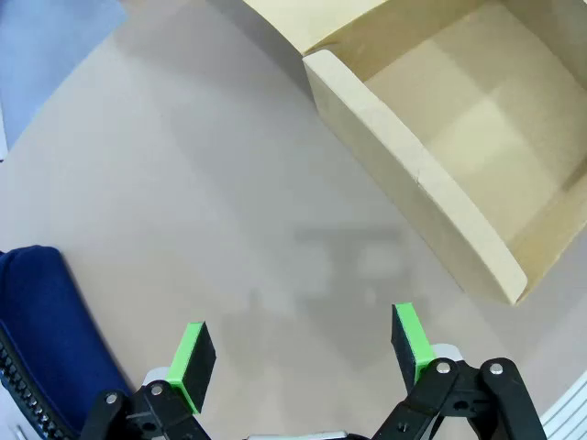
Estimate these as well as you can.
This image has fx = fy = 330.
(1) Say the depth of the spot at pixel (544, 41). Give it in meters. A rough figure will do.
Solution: 0.23 meters
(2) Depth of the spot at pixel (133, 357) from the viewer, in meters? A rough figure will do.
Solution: 0.26 meters
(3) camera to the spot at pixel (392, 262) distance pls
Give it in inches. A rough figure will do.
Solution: 10 inches
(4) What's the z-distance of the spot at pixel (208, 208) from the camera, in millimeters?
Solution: 267 millimeters
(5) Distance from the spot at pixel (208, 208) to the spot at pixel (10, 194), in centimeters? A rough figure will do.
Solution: 30 centimeters
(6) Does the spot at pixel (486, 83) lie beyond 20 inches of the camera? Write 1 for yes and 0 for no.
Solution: 0
